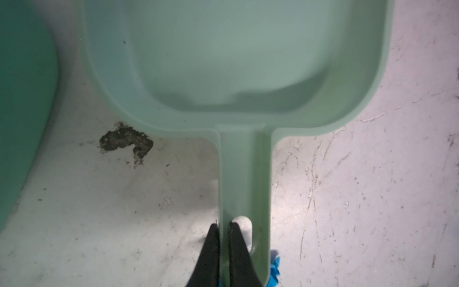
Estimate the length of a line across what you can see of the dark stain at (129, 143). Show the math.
True size ≈ 2.8 cm
Endpoints: (106, 133), (147, 152)
Size in pixels = sqrt((147 - 106)^2 + (152 - 133)^2) = 45 px
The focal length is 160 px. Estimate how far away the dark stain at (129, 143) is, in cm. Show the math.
Depth = focal length * true size / size in pixels = 160 * 2.8 / 45 = 10.0 cm
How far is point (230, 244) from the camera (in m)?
0.076
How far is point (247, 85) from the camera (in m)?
0.105
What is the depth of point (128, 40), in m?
0.096
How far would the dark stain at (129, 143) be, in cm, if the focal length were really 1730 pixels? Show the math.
Depth = focal length * true size / size in pixels = 1730 * 2.8 / 45 = 107.6 cm
